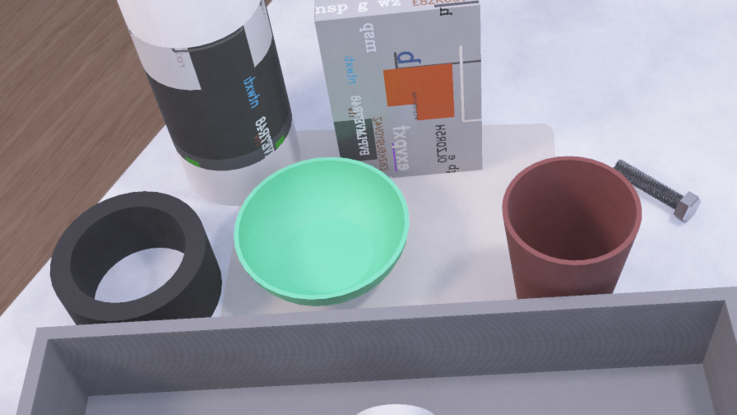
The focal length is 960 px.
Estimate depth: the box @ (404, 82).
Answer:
62.3 cm
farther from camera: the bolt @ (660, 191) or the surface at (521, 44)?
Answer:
the surface at (521, 44)
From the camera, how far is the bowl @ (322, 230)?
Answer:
67.2 cm
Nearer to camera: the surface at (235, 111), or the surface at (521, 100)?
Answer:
the surface at (235, 111)
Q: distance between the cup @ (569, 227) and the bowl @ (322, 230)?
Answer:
17.4 cm
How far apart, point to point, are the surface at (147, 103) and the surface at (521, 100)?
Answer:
152.8 cm
